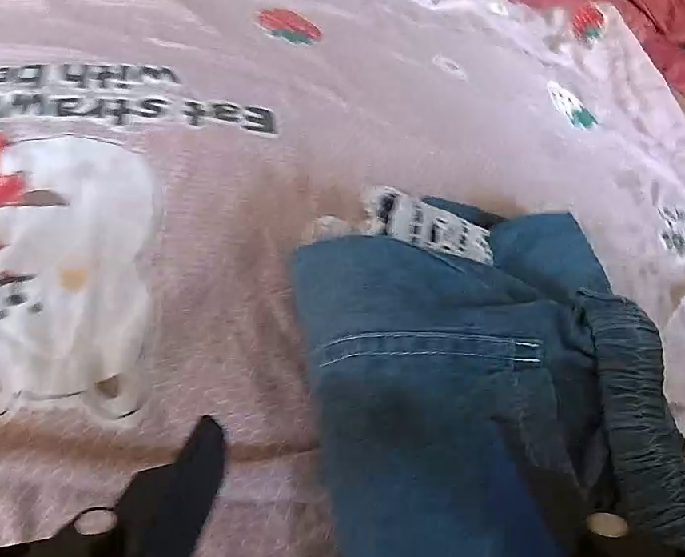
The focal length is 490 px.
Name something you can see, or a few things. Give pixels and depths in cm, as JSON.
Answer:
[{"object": "strawberry-print bed cover", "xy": [29, 357], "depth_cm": 14.5}, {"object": "blue denim pants", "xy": [470, 437], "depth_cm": 14.0}]

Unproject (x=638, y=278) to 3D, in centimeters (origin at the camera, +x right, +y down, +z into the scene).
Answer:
(21.6, -0.2, 31.4)

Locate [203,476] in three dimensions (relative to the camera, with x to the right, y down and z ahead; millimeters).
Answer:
(-29, 40, 92)

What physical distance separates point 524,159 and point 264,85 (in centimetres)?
20.1

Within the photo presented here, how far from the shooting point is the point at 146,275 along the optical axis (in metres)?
0.183

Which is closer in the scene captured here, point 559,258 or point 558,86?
point 559,258

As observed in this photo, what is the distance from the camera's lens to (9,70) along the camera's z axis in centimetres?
22.3

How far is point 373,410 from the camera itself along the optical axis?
0.143m

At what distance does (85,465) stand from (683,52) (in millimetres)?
1342

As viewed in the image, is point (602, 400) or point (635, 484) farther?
point (602, 400)

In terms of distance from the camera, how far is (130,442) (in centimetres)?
14.2

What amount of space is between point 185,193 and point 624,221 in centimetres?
33.5

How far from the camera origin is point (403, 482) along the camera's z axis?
133 mm

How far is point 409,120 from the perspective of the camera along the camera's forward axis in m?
0.324

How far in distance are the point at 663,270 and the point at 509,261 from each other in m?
0.206

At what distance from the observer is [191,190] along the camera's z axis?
221 mm

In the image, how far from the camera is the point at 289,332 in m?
0.189

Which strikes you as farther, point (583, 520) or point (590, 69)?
point (590, 69)
